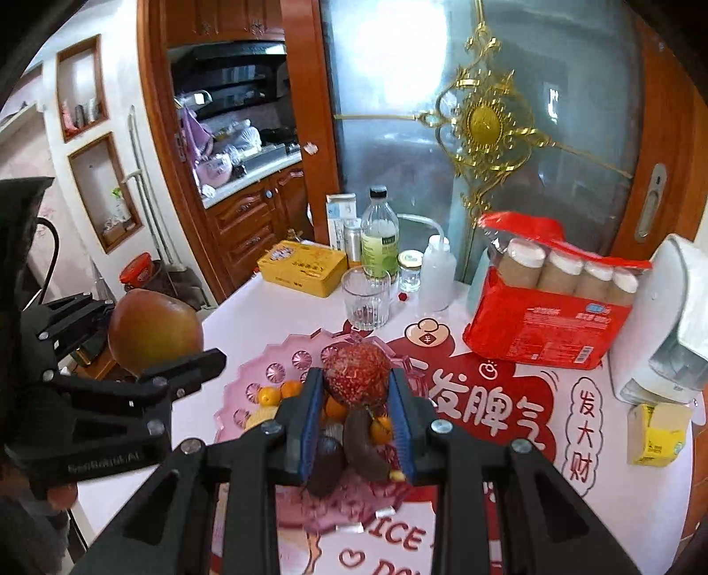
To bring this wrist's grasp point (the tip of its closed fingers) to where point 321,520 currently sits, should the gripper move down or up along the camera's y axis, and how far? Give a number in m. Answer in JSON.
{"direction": "down", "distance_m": 0.189}

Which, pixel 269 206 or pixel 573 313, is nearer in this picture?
pixel 573 313

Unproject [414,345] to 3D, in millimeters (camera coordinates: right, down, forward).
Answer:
(101, 69, 449)

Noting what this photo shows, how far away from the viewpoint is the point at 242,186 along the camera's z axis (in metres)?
1.25

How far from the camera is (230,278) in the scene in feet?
4.34

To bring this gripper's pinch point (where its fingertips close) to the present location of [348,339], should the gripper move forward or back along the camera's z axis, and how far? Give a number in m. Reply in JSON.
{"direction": "forward", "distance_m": 0.271}

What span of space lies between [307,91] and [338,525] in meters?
0.71

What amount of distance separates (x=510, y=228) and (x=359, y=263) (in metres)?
0.34

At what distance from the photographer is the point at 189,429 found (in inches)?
13.70

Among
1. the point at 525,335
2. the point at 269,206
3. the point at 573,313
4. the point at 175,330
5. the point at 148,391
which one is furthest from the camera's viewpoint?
the point at 269,206

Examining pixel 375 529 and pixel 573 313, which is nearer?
pixel 375 529

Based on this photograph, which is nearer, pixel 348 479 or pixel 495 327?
pixel 348 479

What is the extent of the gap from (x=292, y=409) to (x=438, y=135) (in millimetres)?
513

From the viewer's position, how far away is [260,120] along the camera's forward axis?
1.68 m

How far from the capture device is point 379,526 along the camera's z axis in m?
0.25

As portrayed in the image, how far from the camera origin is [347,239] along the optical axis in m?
0.56

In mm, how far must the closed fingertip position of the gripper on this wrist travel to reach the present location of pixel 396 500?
192

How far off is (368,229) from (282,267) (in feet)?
0.66

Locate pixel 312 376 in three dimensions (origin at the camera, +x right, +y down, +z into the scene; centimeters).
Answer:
(-1.8, 3.1, 11.3)

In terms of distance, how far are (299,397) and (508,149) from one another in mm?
491

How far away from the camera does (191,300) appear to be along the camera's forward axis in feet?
4.54

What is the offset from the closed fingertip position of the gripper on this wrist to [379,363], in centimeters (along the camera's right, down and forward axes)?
(0.9, -1.1, -1.5)

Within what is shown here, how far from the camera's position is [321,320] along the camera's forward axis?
1.661ft

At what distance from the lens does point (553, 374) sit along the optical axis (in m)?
0.37

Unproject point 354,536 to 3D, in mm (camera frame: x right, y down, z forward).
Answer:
(0, 282, 240)

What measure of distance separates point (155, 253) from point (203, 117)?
953 mm

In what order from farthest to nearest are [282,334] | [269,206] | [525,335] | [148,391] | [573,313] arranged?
1. [269,206]
2. [282,334]
3. [525,335]
4. [573,313]
5. [148,391]
